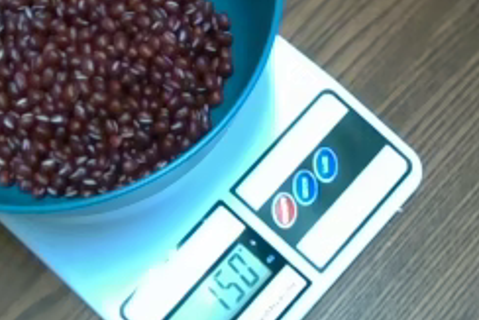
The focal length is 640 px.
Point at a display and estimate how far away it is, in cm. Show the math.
Location: (220, 295)
Endpoints: (199, 285), (234, 317)
Apparent size = sqrt((234 - 199)^2 + (317 - 285)^2) = 47 px
Actual size ≈ 2.1 cm
Depth = focal length * actual size / apparent size = 640 * 2.1 / 47 = 28.6 cm
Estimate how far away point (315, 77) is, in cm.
29.8
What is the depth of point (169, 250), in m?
0.284
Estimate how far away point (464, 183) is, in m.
0.308
